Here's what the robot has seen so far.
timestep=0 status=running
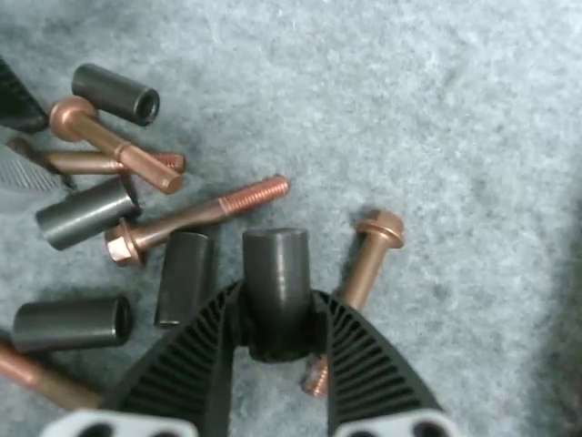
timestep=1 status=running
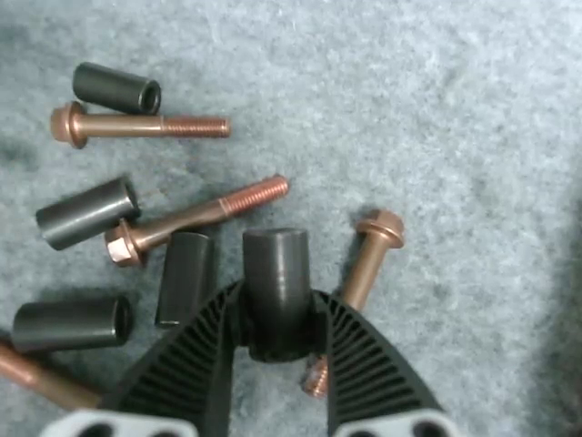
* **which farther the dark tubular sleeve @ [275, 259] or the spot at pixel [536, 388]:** the spot at pixel [536, 388]
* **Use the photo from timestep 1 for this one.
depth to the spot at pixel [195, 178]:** 0.18 m
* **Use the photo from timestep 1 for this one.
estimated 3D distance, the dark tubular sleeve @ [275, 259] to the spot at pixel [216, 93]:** 0.11 m
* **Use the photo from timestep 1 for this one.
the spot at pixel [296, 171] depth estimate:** 0.18 m
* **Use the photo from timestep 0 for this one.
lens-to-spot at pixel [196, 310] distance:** 0.11 m
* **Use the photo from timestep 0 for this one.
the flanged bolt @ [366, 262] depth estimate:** 0.16 m
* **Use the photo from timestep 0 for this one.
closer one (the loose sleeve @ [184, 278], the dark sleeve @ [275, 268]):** the dark sleeve
